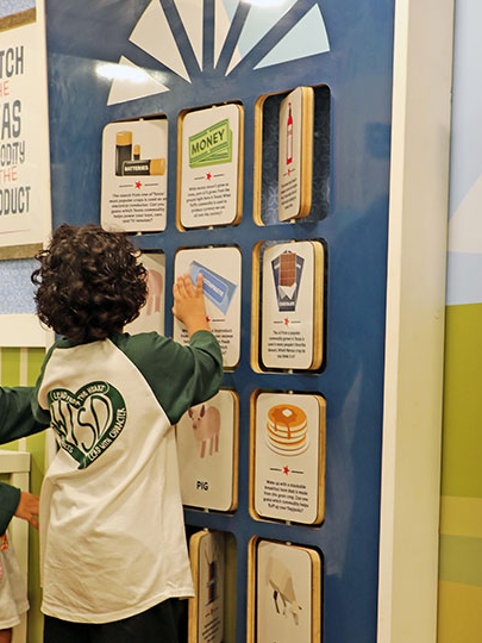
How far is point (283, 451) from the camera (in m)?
1.966
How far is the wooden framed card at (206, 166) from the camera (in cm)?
208.6
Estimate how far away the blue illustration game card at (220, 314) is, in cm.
207.2
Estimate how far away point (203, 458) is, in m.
2.094
